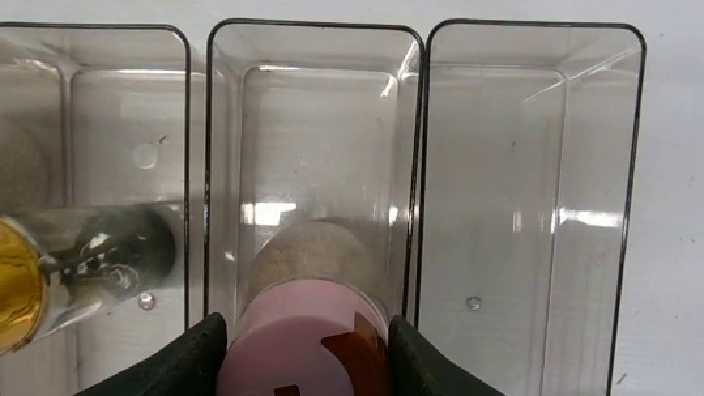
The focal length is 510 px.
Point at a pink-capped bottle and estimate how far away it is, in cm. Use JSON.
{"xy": [304, 380], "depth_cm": 12.7}
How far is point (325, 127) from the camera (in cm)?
24.3
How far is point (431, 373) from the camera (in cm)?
10.0
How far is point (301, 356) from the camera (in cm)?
12.7
